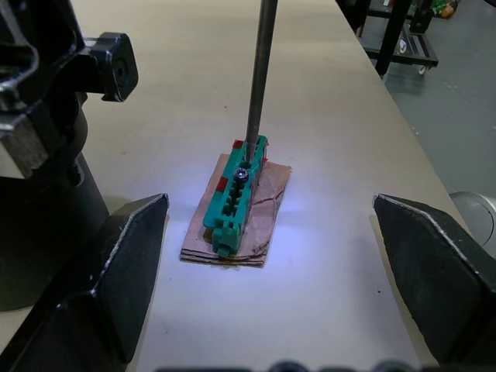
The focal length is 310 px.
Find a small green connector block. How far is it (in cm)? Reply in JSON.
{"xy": [226, 216], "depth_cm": 9.2}
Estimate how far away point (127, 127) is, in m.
0.142
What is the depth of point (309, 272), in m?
0.095
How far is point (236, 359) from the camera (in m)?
0.077
